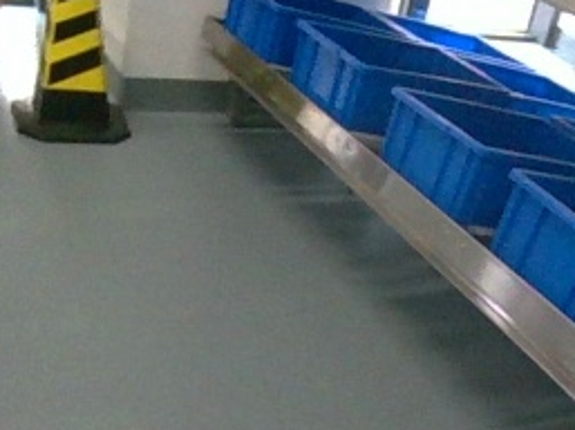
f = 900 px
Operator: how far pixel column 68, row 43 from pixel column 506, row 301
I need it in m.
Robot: 1.75 metres.
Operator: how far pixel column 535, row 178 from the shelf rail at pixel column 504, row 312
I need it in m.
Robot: 0.28 metres.
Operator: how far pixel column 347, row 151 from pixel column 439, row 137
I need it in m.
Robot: 0.34 metres.
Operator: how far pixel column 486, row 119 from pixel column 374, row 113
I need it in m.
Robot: 0.28 metres.
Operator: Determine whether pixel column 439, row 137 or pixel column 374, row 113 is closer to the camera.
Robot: Pixel column 439, row 137.
